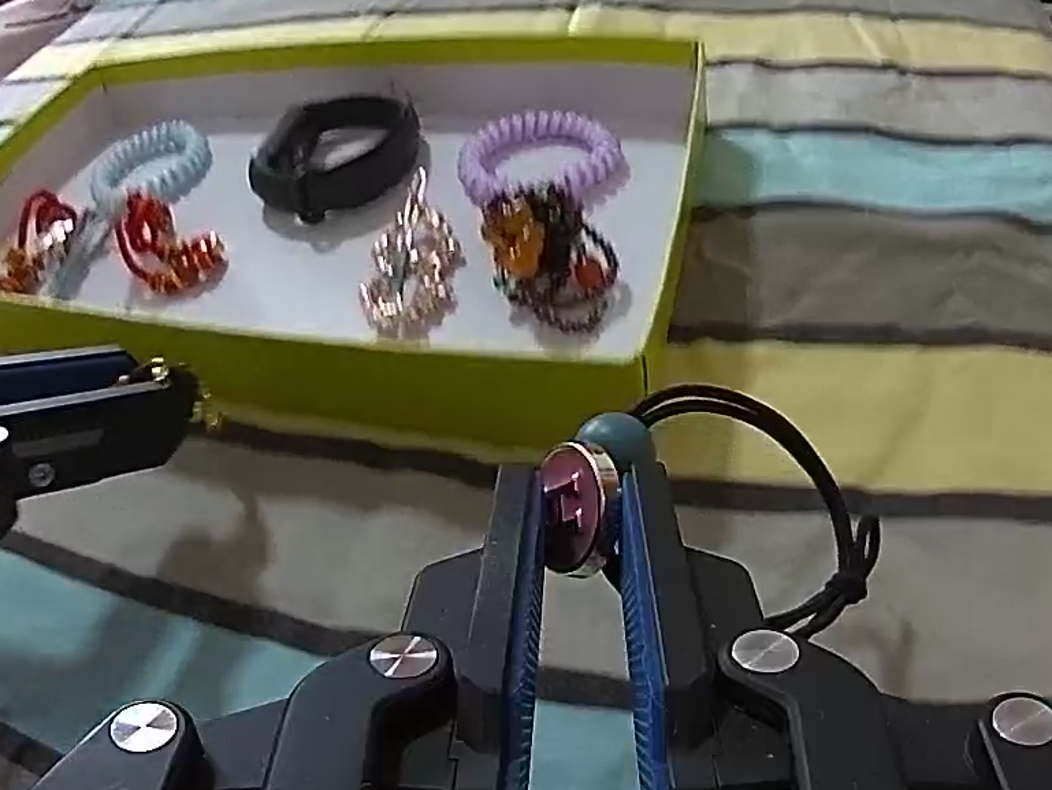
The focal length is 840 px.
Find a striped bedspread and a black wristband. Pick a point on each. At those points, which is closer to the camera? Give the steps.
Striped bedspread: at (924, 259), depth ~ 23.0 cm
Black wristband: at (286, 180), depth ~ 26.3 cm
Comparison: 23.0 < 26.3
Closer to the camera: striped bedspread
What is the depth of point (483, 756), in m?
0.069
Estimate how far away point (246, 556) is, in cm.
18.1
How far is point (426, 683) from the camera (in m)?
0.074
